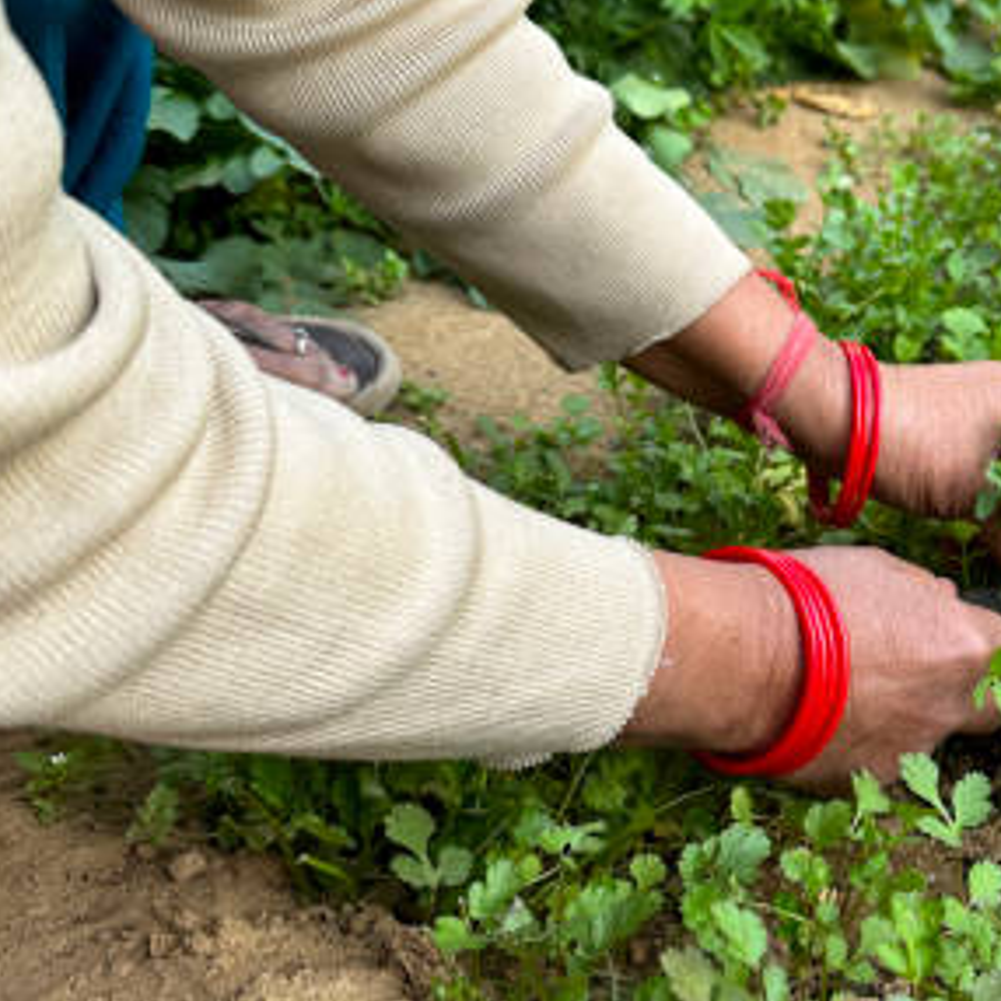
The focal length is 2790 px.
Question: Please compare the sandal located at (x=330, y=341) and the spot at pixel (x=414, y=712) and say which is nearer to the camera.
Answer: spot at pixel (x=414, y=712)

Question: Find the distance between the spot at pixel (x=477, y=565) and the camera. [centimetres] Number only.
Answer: 90.8

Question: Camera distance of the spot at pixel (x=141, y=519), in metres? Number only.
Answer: 0.835

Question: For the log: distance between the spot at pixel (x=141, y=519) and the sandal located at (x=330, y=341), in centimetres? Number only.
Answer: 50.1

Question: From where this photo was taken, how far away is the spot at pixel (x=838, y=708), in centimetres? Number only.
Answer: 102.7

